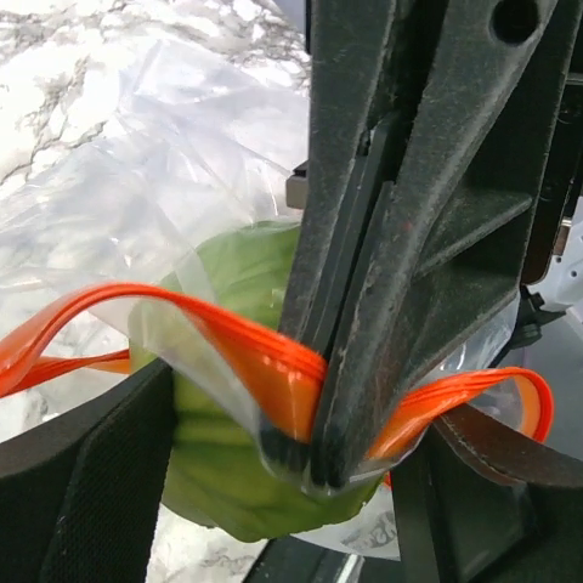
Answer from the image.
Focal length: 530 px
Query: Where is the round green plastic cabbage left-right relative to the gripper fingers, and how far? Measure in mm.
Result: 16 millimetres left
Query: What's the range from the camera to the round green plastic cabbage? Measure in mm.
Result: 125 millimetres
